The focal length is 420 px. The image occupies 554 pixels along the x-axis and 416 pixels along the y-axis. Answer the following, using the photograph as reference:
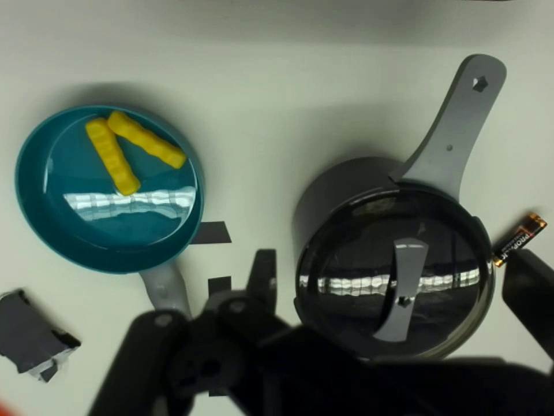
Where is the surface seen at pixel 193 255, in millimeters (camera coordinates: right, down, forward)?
(-62, 36, 322)

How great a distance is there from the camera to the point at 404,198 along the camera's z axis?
21.9 cm

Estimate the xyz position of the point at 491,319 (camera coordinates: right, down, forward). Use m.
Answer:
(0.186, 0.097, 0.355)

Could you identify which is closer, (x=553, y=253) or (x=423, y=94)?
(x=423, y=94)

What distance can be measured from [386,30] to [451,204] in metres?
0.121

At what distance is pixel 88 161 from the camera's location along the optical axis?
29.0cm

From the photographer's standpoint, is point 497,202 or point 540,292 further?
point 497,202

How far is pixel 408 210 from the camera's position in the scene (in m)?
0.220

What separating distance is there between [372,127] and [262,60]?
8.6 centimetres

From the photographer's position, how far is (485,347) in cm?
36.6

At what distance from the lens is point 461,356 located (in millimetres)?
374

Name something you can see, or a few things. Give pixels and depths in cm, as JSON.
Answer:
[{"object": "blue pan", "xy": [64, 170], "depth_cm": 29.1}]

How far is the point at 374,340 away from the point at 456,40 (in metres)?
0.197

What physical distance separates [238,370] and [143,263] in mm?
201

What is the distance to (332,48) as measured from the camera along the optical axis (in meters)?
0.268

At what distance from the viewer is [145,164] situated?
291 millimetres

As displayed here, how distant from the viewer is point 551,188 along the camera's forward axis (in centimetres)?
30.9

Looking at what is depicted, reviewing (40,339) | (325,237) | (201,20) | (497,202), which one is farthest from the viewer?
(40,339)
